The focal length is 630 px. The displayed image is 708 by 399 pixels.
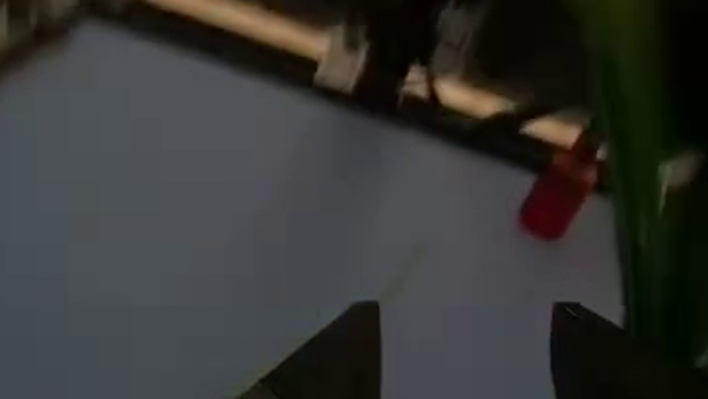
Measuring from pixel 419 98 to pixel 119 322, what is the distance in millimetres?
526

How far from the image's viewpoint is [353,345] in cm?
8.5

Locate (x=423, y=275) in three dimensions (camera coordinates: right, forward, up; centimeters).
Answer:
(6.7, 59.9, -7.3)

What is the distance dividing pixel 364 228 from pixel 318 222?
47 mm

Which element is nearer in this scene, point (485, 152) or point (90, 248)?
point (90, 248)

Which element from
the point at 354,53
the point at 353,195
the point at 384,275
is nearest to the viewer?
the point at 384,275

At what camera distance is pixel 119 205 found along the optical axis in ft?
1.833

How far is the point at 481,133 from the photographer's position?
0.834 meters

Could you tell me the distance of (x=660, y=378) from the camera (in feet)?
0.235

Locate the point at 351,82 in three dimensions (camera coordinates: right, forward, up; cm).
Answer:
(-0.1, 83.6, 15.2)

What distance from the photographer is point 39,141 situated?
597 mm

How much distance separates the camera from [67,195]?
21.76 inches

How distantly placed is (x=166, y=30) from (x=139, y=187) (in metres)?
0.307

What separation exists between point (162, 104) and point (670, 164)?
2.214ft

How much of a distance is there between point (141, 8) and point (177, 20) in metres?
0.046

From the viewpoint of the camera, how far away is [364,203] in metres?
0.662

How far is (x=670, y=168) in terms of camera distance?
7.9 centimetres

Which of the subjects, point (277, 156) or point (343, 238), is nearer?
point (343, 238)

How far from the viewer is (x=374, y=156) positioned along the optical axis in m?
0.743

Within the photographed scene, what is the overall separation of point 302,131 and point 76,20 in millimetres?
304

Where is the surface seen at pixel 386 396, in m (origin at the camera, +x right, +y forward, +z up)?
(0.025, 0.474, -0.150)

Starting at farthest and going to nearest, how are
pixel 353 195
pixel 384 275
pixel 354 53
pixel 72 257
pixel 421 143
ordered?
1. pixel 354 53
2. pixel 421 143
3. pixel 353 195
4. pixel 384 275
5. pixel 72 257

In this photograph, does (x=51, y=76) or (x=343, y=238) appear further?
(x=51, y=76)
